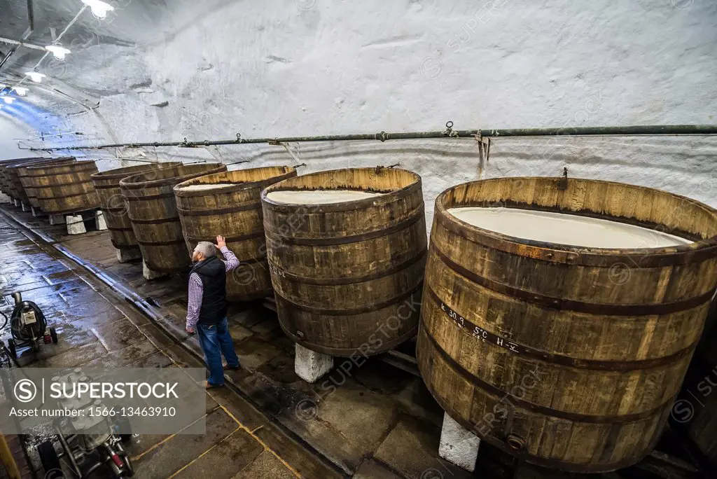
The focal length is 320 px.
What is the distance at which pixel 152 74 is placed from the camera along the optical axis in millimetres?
7125

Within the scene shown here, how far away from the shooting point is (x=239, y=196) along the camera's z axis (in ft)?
11.7

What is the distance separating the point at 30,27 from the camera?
635 centimetres

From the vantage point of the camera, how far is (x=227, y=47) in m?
5.30

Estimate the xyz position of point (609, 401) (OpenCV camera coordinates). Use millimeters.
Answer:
(1129, 729, 1426)

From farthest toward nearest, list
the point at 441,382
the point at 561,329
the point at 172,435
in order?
the point at 172,435 > the point at 441,382 > the point at 561,329

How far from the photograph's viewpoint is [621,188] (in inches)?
87.7

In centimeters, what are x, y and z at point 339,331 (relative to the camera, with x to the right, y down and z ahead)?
(-15, 76, 263)

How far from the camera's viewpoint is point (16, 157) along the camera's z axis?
19.8 meters

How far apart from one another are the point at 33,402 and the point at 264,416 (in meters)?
2.12

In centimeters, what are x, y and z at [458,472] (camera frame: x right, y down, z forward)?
(69, 162, 221)

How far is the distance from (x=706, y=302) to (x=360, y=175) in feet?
9.37

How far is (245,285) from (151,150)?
7.27 m

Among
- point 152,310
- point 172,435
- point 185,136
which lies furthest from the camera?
point 185,136

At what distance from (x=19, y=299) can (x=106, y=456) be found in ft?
8.98

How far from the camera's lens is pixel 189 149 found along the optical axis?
23.6ft

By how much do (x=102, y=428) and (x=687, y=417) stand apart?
3970 millimetres

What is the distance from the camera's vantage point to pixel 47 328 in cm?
399

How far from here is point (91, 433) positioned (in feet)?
7.24

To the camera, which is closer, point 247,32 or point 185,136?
point 247,32

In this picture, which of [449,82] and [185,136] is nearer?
[449,82]

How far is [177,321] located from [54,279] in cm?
357

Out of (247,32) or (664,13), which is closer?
(664,13)
